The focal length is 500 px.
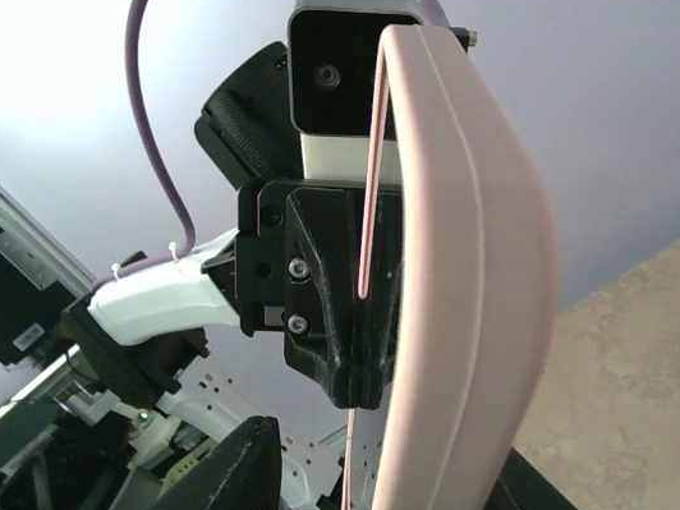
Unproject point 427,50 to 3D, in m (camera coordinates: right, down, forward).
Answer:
(0.013, -0.029, 0.071)

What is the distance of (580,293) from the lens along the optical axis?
0.76 metres

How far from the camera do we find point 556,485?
50.8 cm

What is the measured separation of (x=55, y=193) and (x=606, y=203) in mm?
822

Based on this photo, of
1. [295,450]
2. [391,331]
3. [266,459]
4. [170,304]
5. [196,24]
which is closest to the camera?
[266,459]

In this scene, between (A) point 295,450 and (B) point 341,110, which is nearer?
(B) point 341,110

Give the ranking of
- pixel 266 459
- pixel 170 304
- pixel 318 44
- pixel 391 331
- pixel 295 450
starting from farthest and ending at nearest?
pixel 295 450
pixel 170 304
pixel 318 44
pixel 391 331
pixel 266 459

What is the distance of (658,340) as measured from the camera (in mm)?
563

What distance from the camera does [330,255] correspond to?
148 mm

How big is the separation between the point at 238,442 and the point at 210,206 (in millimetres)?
712

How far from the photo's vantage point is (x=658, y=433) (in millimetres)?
473

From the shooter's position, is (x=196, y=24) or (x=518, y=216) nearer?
(x=518, y=216)

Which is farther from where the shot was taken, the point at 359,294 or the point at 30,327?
the point at 30,327

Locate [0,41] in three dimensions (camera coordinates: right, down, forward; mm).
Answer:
(-455, -286, 694)

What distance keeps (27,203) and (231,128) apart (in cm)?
68.0

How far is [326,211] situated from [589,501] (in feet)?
1.54

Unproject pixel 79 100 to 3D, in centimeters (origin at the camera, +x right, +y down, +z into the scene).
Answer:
(-36.3, -21.6, 71.8)

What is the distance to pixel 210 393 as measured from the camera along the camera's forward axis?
0.50 metres

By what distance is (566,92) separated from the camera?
2.196 feet

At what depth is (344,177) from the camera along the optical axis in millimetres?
181

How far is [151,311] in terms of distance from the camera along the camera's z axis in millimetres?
414

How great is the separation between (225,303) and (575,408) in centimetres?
44.2

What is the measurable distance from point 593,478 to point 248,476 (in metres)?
0.53
